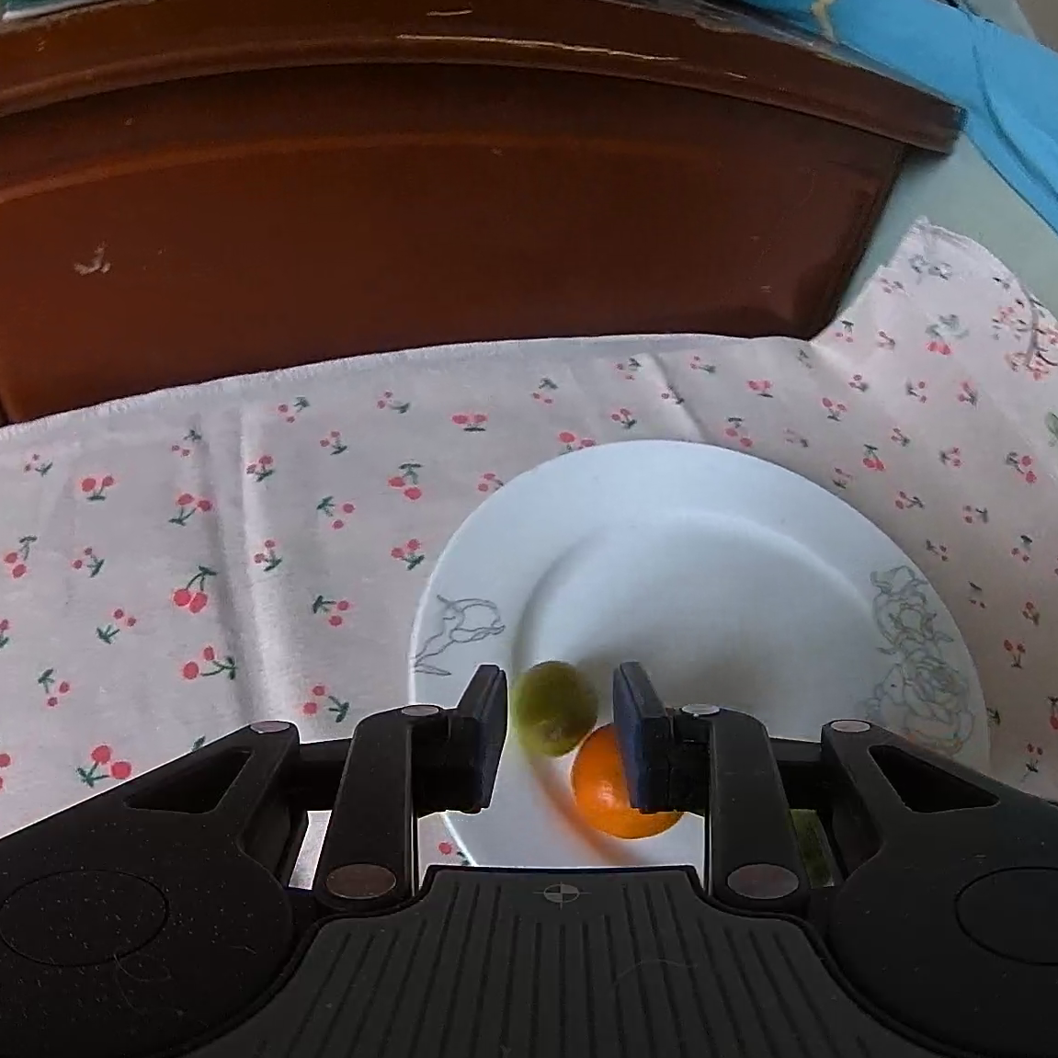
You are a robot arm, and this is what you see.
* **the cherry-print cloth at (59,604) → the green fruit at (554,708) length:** 6.7 inches.
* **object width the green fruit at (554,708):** 0.9 inches.
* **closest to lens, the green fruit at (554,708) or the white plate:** The green fruit.
